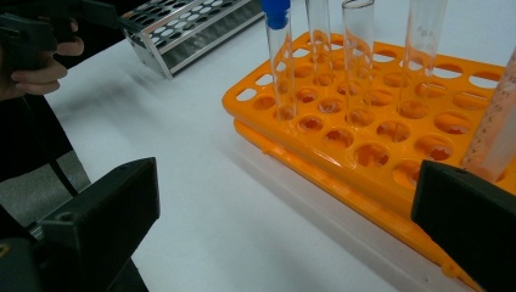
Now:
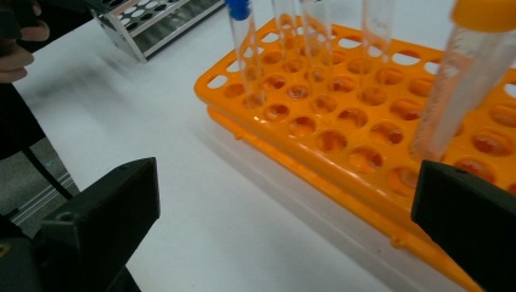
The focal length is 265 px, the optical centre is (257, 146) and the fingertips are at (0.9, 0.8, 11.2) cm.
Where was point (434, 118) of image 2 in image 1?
[490, 134]
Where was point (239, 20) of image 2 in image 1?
[276, 29]
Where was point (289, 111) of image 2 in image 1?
[322, 124]
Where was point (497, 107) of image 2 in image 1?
out of view
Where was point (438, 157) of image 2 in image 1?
[496, 175]
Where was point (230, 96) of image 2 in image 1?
[260, 109]
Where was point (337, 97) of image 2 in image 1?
[375, 111]
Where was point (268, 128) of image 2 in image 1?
[299, 140]
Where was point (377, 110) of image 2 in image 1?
[420, 123]
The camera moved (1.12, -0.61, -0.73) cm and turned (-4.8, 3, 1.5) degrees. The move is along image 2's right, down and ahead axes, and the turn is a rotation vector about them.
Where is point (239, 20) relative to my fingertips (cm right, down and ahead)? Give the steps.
Same point in image 1: (276, 29)
Lens distortion: small
With the camera's turn undone = (276, 29) rotated by (4.8, -3, -1.5) degrees = (259, 1)
Parallax in x = 259 - 239 = 20 px
Pixels from centre = 259 - 257 = 2 px
Depth = (focal length · move right - pixels from centre · move ahead) / parallax = (265 · 1.12 - 2 · (-0.73)) / 20 = (296.8 - (-1.46)) / 20 = 298.26 / 20 = 14.9 cm
Right of the camera = (x - centre x) · depth / focal length = (239 - 257) · 14.9 / 265 = -1.0 cm
Down from the camera = (y - centre y) · depth / focal length = (20 - 146) · 14.9 / 265 = -7.1 cm
Offset = (right, down, depth) - fingertips = (-1.0, -7.1, 14.9) - (0.9, 0.8, 11.2) = (-1.9, -7.9, 3.7) cm
Between the fingers? no
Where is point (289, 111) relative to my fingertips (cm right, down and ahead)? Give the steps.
Same point in image 1: (322, 124)
Lens distortion: small
With the camera's turn undone = (322, 124) rotated by (4.8, -3, -1.5) degrees = (307, 100)
Parallax in x = 307 - 289 = 18 px
Pixels from centre = 307 - 257 = 50 px
Depth = (focal length · move right - pixels from centre · move ahead) / parallax = (265 · 1.12 - 50 · (-0.73)) / 18 = (296.8 - (-36.5)) / 18 = 333.3 / 18 = 18.5 cm
Right of the camera = (x - centre x) · depth / focal length = (289 - 257) · 18.5 / 265 = 2.2 cm
Down from the camera = (y - centre y) · depth / focal length = (111 - 146) · 18.5 / 265 = -2.4 cm
Offset = (right, down, depth) - fingertips = (2.2, -2.4, 18.5) - (0.9, 0.8, 11.2) = (1.3, -3.2, 7.3) cm
Between the fingers? no
